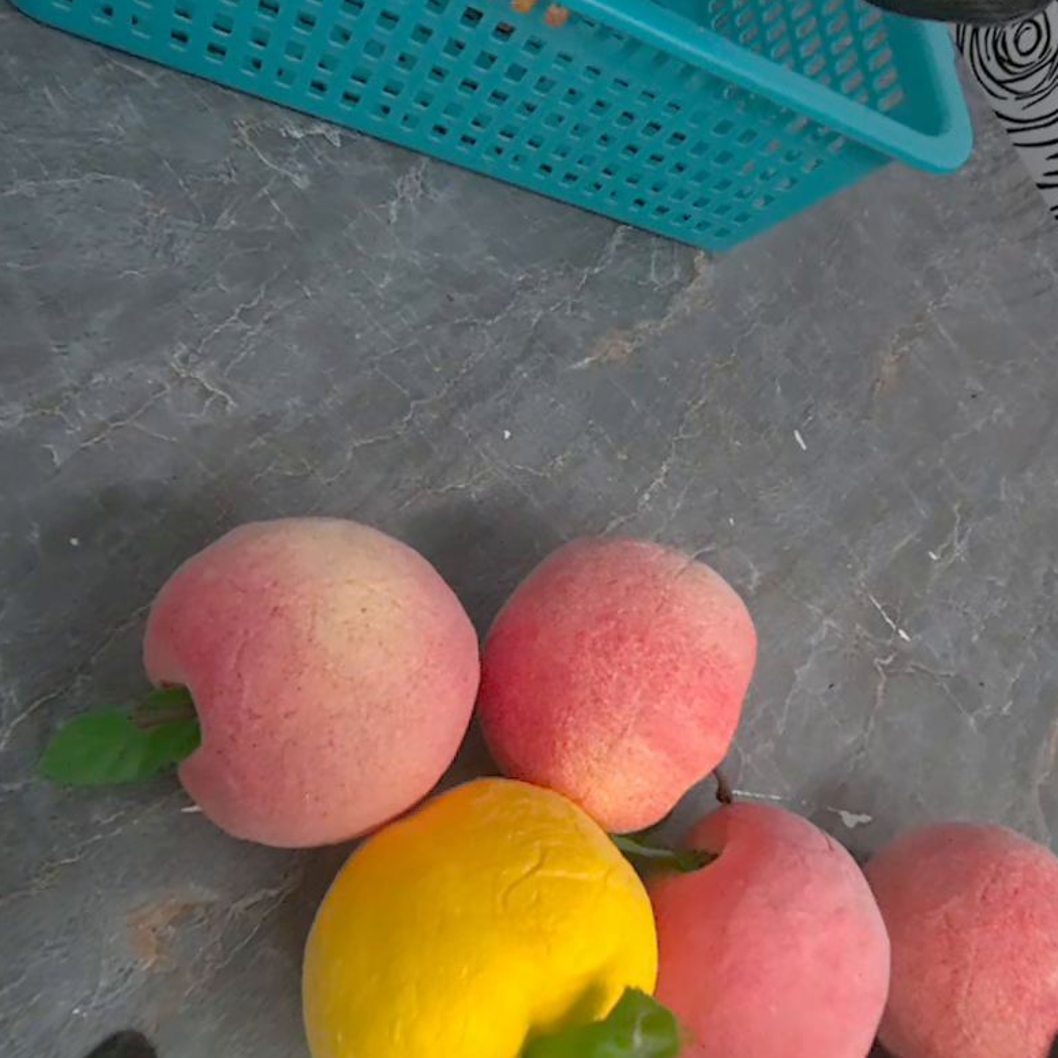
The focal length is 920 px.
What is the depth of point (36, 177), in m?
0.27
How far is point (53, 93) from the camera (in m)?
0.28
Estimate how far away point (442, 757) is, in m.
0.21
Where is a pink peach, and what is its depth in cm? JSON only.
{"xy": [311, 629], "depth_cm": 19.2}
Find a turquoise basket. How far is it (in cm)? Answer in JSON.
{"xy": [683, 89], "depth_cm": 29.9}
